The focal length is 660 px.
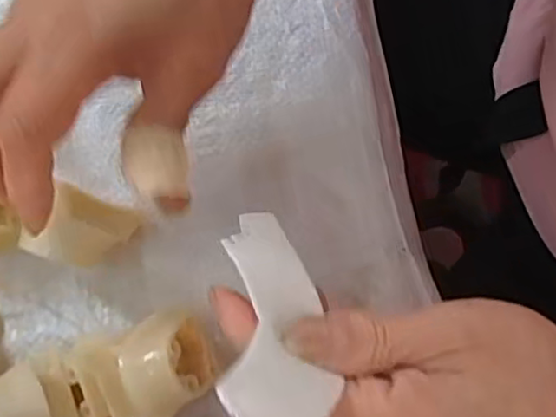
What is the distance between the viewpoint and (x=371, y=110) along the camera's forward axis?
12.67 inches

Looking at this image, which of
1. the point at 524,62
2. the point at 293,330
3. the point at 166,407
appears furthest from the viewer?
the point at 524,62

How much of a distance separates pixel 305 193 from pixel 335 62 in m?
0.068

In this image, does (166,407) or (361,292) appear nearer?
(166,407)

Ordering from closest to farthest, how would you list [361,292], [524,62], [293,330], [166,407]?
1. [293,330]
2. [166,407]
3. [361,292]
4. [524,62]

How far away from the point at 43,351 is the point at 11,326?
1.9cm

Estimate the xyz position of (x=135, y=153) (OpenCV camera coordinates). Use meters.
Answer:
(-0.047, -0.019, 0.229)

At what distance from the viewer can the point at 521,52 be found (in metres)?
0.406

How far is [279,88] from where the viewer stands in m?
0.327

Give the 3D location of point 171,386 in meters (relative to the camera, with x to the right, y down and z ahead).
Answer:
(-0.041, 0.070, 0.270)

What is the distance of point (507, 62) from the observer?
1.361 ft

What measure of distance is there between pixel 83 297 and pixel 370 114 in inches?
6.32

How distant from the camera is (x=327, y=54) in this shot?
1.074ft

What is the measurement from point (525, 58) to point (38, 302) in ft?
1.021

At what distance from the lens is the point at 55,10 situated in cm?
20.6

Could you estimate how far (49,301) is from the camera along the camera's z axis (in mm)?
321

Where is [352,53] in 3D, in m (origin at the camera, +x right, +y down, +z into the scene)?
(0.038, -0.078, 0.326)

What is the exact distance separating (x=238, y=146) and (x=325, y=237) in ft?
0.202

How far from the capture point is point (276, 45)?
13.07 inches

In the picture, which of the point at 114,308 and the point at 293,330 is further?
the point at 114,308

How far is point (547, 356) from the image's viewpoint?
0.669ft

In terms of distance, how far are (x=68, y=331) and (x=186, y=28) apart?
0.165m
